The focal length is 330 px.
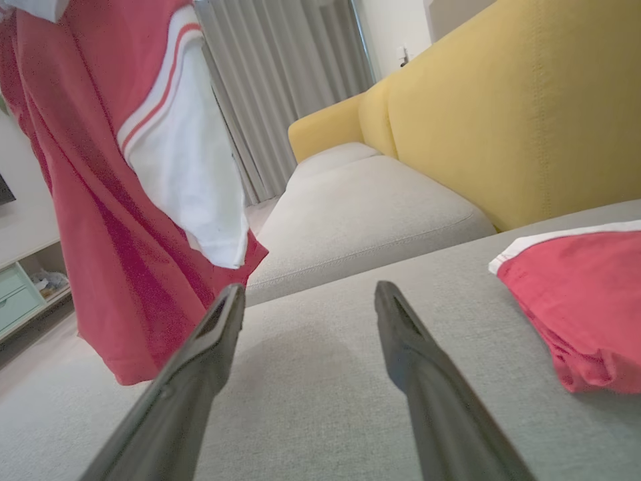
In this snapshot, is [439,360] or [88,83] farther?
[88,83]

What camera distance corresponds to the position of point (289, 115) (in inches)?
141.95

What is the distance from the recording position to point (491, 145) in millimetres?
649

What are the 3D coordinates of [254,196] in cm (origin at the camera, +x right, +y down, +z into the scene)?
(-76.2, -51.0, 385.0)

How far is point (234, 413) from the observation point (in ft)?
0.88

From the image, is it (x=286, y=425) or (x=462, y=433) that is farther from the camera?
(x=286, y=425)

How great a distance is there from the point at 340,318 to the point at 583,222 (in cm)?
30.7

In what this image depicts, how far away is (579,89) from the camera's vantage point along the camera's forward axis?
0.49 m

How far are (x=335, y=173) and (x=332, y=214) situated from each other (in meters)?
0.62

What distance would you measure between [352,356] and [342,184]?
925 mm

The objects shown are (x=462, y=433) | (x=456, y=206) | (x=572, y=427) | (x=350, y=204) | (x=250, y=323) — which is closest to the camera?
(x=462, y=433)

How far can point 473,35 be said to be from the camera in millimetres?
658

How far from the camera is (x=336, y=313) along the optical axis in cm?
36.8

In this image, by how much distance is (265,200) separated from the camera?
3870mm

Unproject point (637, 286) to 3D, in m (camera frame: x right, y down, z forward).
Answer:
(0.203, 0.029, 0.210)

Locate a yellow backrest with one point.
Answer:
(546,101)

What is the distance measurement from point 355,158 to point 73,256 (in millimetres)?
1699

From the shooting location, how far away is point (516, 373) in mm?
222
